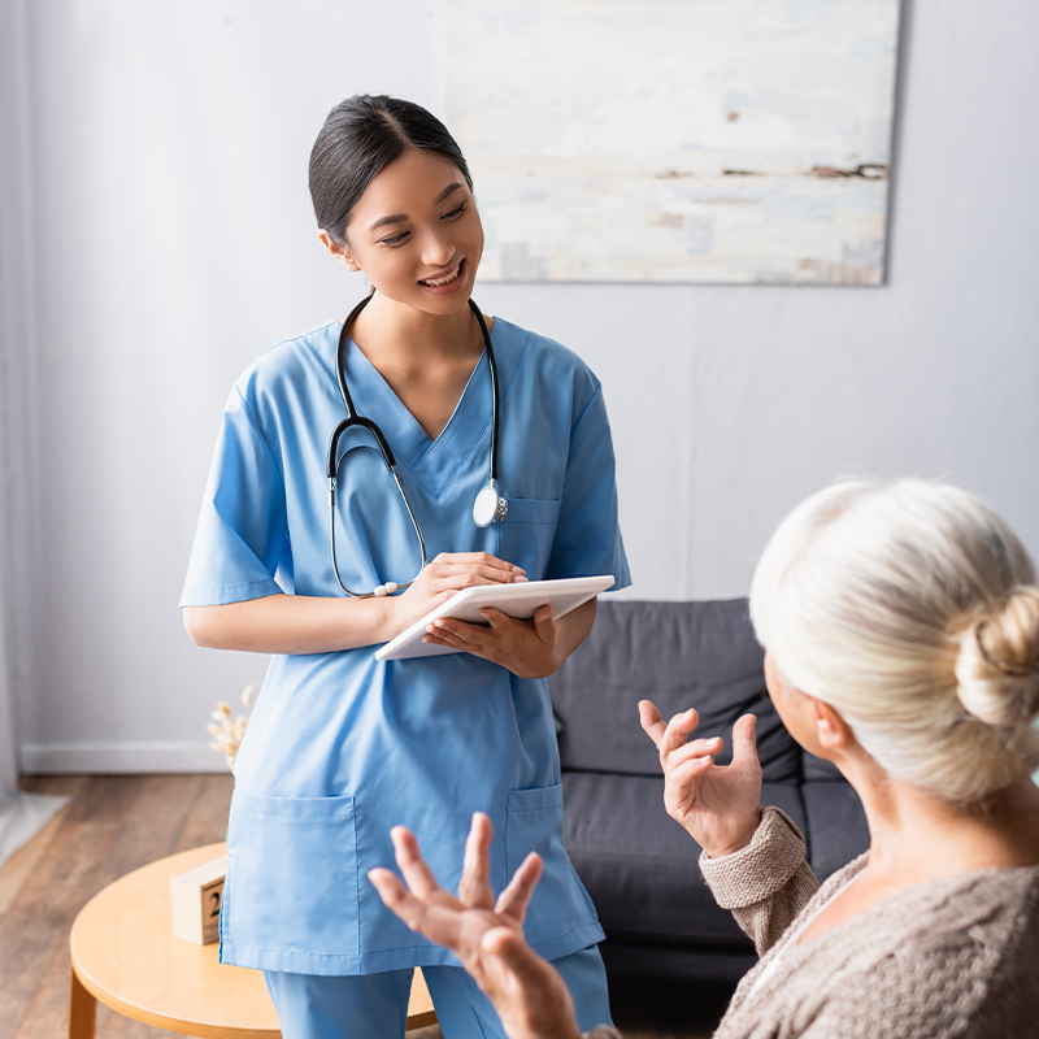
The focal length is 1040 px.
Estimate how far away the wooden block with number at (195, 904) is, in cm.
178.9
